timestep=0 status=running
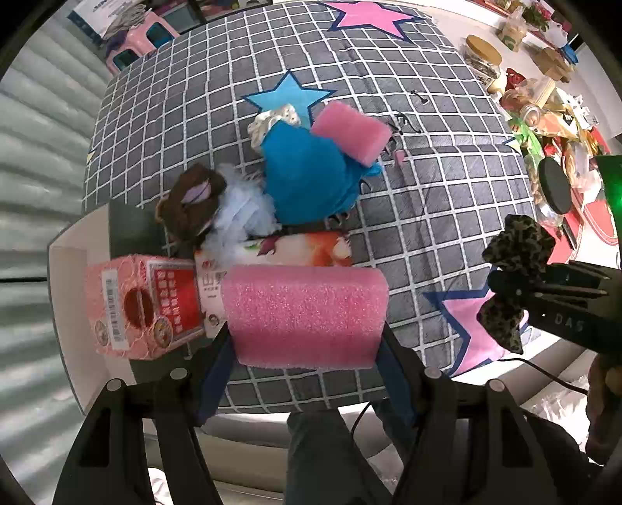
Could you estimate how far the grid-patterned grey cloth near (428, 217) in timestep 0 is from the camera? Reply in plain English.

The camera sees the grid-patterned grey cloth near (428, 217) in timestep 0 at a depth of 244 millimetres.

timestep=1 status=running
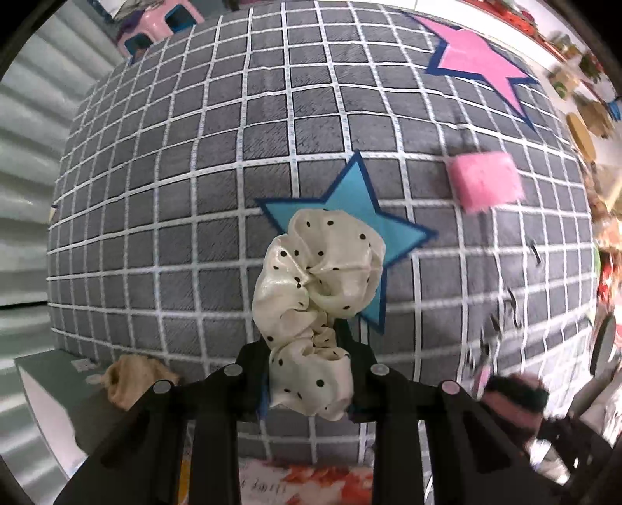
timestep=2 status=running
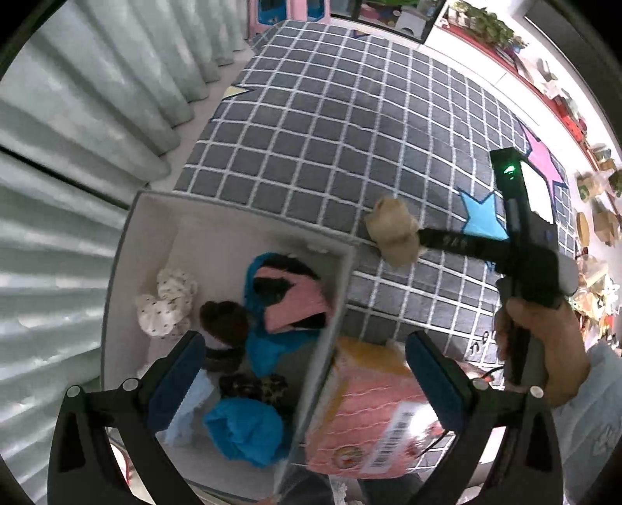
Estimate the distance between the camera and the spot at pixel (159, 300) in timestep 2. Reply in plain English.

Seen from the camera, the spot at pixel (159, 300) in timestep 2 lies at a depth of 194 millimetres.

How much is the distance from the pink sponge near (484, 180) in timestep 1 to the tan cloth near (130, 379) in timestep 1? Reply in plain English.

The real-world distance between the pink sponge near (484, 180) in timestep 1 and the tan cloth near (130, 379) in timestep 1 is approximately 312 millimetres.

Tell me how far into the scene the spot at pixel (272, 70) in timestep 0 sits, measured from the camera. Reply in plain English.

The camera depth at the spot at pixel (272, 70) in timestep 0 is 270 millimetres.

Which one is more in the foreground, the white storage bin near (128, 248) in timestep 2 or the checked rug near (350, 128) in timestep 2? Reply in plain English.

Weighing the white storage bin near (128, 248) in timestep 2 against the checked rug near (350, 128) in timestep 2 for camera distance, the nearer is the white storage bin.

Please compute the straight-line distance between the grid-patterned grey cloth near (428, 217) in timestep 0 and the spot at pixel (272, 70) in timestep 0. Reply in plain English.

Straight-line distance, the grid-patterned grey cloth near (428, 217) in timestep 0 to the spot at pixel (272, 70) in timestep 0: 308 millimetres.

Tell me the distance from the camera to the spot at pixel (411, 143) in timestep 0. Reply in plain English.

The range from the camera to the spot at pixel (411, 143) in timestep 0 is 247 millimetres.

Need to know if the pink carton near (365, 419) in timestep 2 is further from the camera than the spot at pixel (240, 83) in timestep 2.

Nope.

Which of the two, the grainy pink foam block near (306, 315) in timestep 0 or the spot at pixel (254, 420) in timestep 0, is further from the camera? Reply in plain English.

Between the grainy pink foam block near (306, 315) in timestep 0 and the spot at pixel (254, 420) in timestep 0, the greater distance from the camera belongs to the spot at pixel (254, 420) in timestep 0.

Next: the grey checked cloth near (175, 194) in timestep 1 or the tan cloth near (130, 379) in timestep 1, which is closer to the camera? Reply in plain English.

Measured from the camera, the closer of the grey checked cloth near (175, 194) in timestep 1 and the tan cloth near (130, 379) in timestep 1 is the tan cloth.

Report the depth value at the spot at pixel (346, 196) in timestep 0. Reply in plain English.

The camera sees the spot at pixel (346, 196) in timestep 0 at a depth of 190 millimetres.

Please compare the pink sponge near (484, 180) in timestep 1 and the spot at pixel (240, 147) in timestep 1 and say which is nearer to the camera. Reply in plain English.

Out of the pink sponge near (484, 180) in timestep 1 and the spot at pixel (240, 147) in timestep 1, closest to the camera is the pink sponge near (484, 180) in timestep 1.

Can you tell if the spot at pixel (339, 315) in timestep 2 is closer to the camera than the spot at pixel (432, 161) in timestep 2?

Yep.

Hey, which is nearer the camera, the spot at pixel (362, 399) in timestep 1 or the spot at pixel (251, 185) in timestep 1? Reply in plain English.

Depth-wise, of the spot at pixel (362, 399) in timestep 1 and the spot at pixel (251, 185) in timestep 1, the nearer is the spot at pixel (362, 399) in timestep 1.

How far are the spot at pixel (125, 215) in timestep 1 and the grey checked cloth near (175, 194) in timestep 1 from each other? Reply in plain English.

The Euclidean distance from the spot at pixel (125, 215) in timestep 1 to the grey checked cloth near (175, 194) in timestep 1 measures 66 millimetres.

